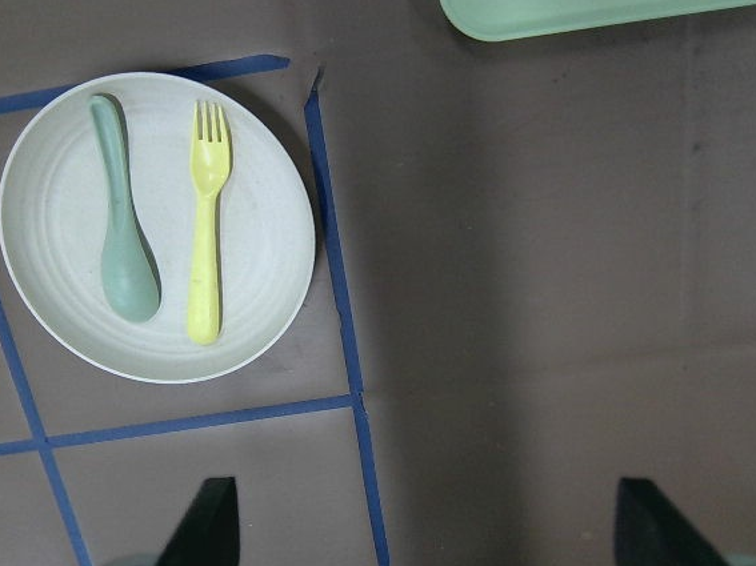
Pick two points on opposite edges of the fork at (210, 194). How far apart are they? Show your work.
Physical size: about 16.3 cm
Edge pixels: (207, 344), (212, 103)
Apparent size = sqrt((212 - 207)^2 + (344 - 103)^2) = 241 px
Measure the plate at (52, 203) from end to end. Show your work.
Physical size: about 20.2 cm
Edge pixels: (10, 155), (302, 301)
Apparent size = sqrt((302 - 10)^2 + (301 - 155)^2) = 326 px
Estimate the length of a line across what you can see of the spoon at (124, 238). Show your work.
Physical size: about 15.1 cm
Edge pixels: (104, 95), (136, 322)
Apparent size = sqrt((136 - 104)^2 + (322 - 95)^2) = 229 px
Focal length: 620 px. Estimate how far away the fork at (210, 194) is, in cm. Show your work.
Distance from the camera = focal length * physical size / apparent size = 620 * 16.3 / 241 = 41.9 cm
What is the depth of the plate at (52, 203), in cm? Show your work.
Distance from the camera = focal length * physical size / apparent size = 620 * 20.2 / 326 = 38.4 cm
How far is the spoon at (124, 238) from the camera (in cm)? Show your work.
Distance from the camera = focal length * physical size / apparent size = 620 * 15.1 / 229 = 40.9 cm
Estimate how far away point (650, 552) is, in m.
0.116
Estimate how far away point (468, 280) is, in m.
0.441
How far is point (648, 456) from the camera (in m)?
0.491
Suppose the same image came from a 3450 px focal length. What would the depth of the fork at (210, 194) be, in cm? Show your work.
Distance from the camera = focal length * physical size / apparent size = 3450 * 16.3 / 241 = 233.3 cm
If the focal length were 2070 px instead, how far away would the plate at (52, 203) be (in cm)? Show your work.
Distance from the camera = focal length * physical size / apparent size = 2070 * 20.2 / 326 = 128.3 cm
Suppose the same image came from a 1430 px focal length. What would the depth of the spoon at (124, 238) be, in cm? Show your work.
Distance from the camera = focal length * physical size / apparent size = 1430 * 15.1 / 229 = 94.3 cm
